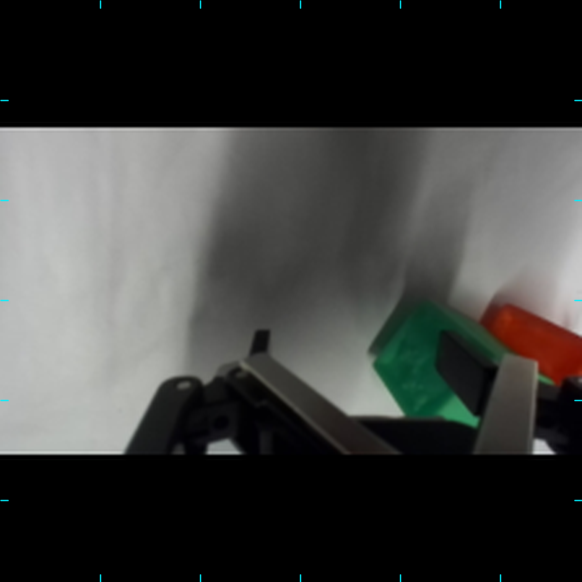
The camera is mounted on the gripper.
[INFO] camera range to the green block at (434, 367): 6in.
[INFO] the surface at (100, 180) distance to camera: 6in.
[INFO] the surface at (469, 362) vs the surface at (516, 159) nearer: The surface at (469, 362).
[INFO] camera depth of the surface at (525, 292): 8in.
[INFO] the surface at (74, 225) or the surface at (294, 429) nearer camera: The surface at (294, 429).
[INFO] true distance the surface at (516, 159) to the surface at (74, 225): 10in.
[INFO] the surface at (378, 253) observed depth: 7in.
